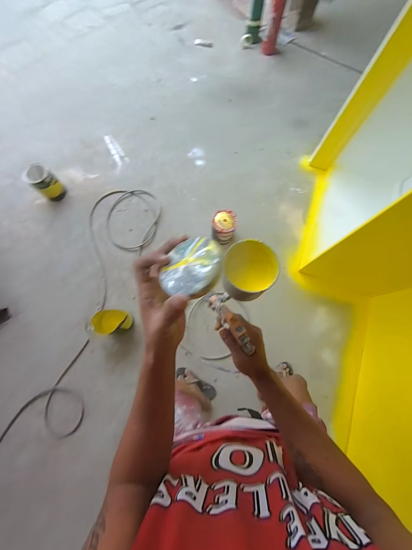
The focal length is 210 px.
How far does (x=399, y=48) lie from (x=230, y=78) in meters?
1.369

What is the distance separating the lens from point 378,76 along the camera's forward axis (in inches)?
44.28

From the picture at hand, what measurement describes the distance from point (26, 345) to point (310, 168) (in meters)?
2.484

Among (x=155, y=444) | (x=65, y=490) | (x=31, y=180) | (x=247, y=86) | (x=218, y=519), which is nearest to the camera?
(x=218, y=519)

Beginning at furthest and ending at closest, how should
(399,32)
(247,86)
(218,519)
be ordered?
1. (247,86)
2. (399,32)
3. (218,519)

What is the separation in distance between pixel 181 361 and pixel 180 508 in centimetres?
106.1

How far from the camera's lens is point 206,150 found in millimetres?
1794

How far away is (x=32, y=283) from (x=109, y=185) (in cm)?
89.3

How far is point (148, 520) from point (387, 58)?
189.2 cm

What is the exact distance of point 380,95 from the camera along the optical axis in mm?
1159

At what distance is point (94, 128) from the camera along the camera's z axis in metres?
1.865

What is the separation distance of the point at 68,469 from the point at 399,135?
259.6 cm

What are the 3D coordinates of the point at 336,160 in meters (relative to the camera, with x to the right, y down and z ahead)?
(0.930, -0.815, 1.487)

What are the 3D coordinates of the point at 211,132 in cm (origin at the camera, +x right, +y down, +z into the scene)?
(5.0, -128.3, 187.7)

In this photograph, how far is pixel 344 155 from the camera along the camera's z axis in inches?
55.98

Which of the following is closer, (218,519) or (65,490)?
(218,519)

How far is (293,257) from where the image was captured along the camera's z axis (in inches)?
58.74

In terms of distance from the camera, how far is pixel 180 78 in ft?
6.599

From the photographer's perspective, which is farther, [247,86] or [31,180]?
[247,86]

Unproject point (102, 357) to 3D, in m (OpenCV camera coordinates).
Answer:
(-0.630, 0.500, 1.274)

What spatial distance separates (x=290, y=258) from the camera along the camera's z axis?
148.1 cm

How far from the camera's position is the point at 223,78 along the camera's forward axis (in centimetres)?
194.6

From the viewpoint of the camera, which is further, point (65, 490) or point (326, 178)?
point (326, 178)
